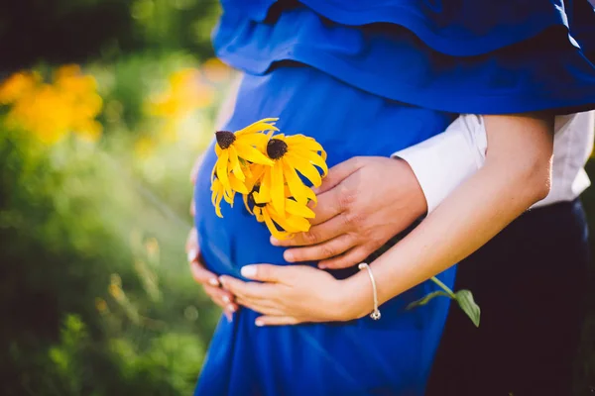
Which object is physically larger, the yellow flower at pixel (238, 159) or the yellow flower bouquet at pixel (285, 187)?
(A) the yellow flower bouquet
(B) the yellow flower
A
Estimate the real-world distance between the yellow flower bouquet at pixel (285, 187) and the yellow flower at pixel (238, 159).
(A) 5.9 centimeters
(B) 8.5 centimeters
A
